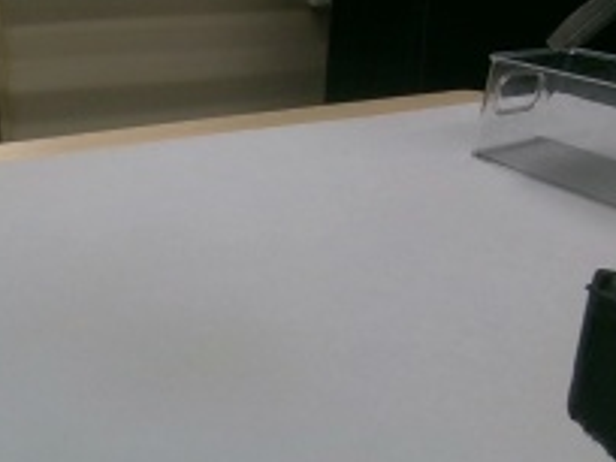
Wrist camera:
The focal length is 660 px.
Checking the spot at column 182, row 285 against the spot at column 611, row 252, the farther from the camera turns out to be the spot at column 611, row 252.
Checking the spot at column 560, row 351 against the spot at column 375, row 46, the farther from the camera turns out to be the spot at column 375, row 46.
Checking the spot at column 19, row 327 against the spot at column 282, row 152, the farther from the camera turns out to be the spot at column 282, row 152.
A string stretched from the spot at column 611, row 252 to the spot at column 182, row 285 would measure 0.236 m.
The distance between the lens and the spot at column 73, row 203 is 0.353 m.
The distance from the spot at column 19, row 327 to the spot at column 282, row 152 is 0.263 m.
